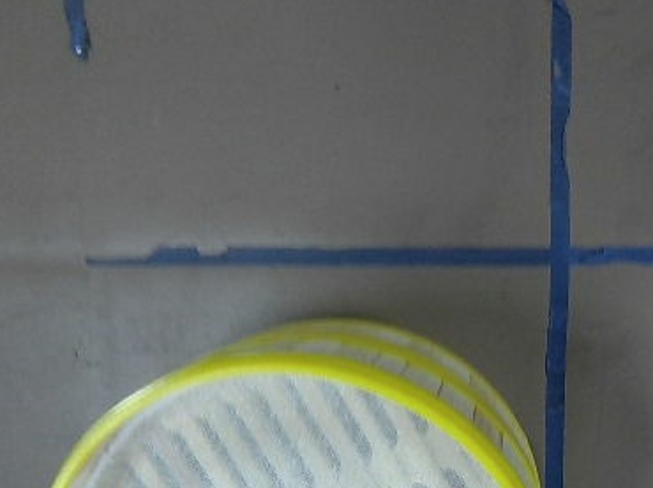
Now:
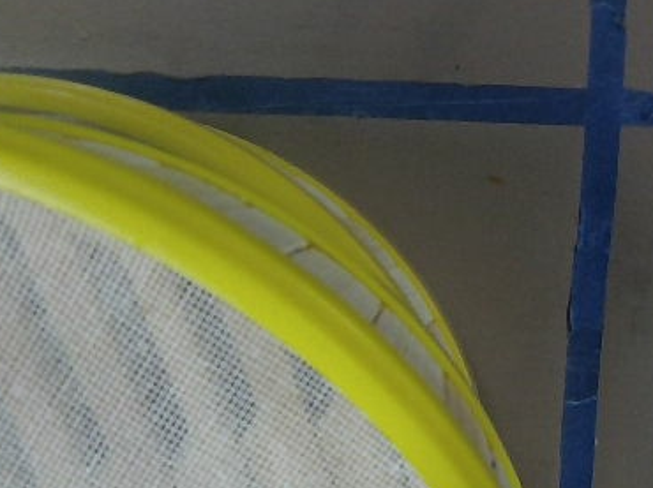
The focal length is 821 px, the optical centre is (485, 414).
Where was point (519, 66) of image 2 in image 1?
[514, 237]
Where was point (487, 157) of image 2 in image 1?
[499, 284]
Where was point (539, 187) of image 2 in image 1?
[527, 299]
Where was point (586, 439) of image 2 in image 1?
[559, 433]
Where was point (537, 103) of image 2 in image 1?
[524, 255]
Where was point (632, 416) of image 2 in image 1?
[584, 419]
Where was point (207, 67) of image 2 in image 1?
[348, 244]
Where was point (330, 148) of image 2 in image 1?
[415, 283]
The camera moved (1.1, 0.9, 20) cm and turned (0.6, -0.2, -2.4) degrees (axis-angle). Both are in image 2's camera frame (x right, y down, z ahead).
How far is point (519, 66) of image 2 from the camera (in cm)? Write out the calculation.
In image 1: (514, 237)
Lens distortion: small
Corrected for the turn = (514, 237) rotated by (-0.6, 0.2, 2.4) degrees = (524, 247)
Shift in y = 247 − 66 = 181 px
Pixels from centre = 247 − 414 = -167 px
Depth = (focal length × move down − pixels from centre × move ahead) / shift = (821 × 0.9 − (-167) × 20) / 181 = (738.9 − (-3340)) / 181 = 4078.9 / 181 = 22.5 cm
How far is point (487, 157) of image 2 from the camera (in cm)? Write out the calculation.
In image 1: (499, 284)
Lens distortion: small
Corrected for the turn = (499, 284) rotated by (-0.6, 0.2, 2.4) degrees = (507, 294)
Shift in y = 294 − 157 = 137 px
Pixels from centre = 294 − 414 = -120 px
Depth = (focal length × move down − pixels from centre × move ahead) / shift = (821 × 0.9 − (-120) × 20) / 137 = (738.9 − (-2400)) / 137 = 3138.9 / 137 = 22.9 cm
